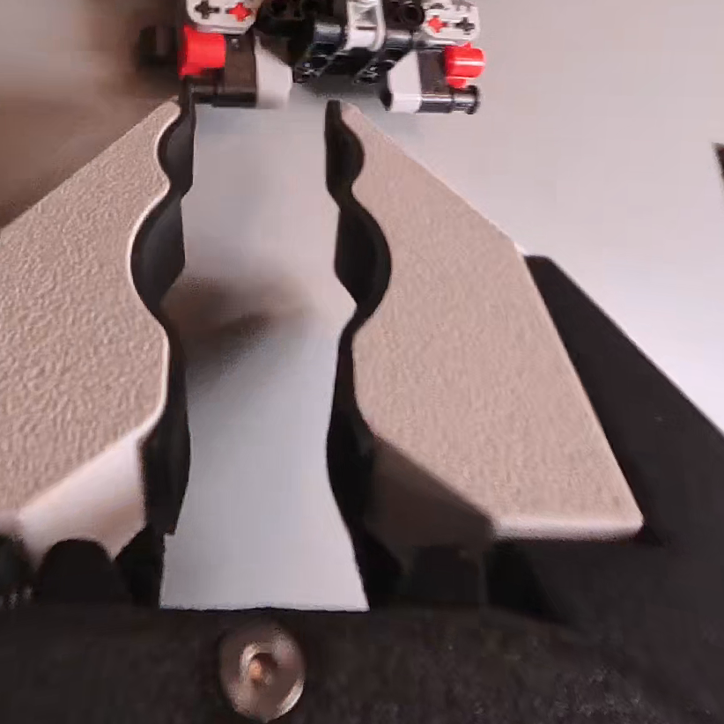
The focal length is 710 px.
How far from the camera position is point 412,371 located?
0.081 m

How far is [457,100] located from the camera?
16.5cm

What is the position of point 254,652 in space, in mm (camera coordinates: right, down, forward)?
(-9, 20, 59)

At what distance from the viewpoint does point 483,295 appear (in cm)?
9.0

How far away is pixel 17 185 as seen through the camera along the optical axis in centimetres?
14.5

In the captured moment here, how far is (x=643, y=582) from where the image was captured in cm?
6.9

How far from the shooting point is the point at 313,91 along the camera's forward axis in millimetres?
172

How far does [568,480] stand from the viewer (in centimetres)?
7.5

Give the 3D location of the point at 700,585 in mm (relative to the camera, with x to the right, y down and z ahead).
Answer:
(27, 16, 70)

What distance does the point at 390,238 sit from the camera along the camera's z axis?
0.097 m

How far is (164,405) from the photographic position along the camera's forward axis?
7.5 cm
